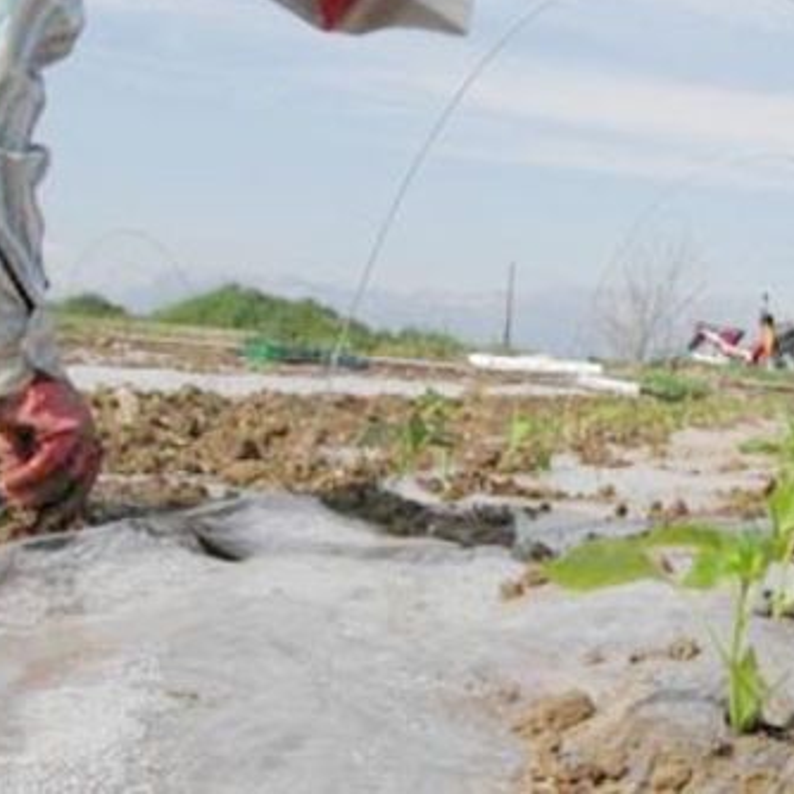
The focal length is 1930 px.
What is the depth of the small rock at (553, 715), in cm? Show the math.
Edge pixels: (518, 728), (592, 698)
True span ≈ 7.0 cm
Span in pixels = √((592 - 518)² + (728 - 698)²) = 80 px
Depth = focal length × true span / span in pixels = 1930 × 7.0 / 80 = 168.9 cm
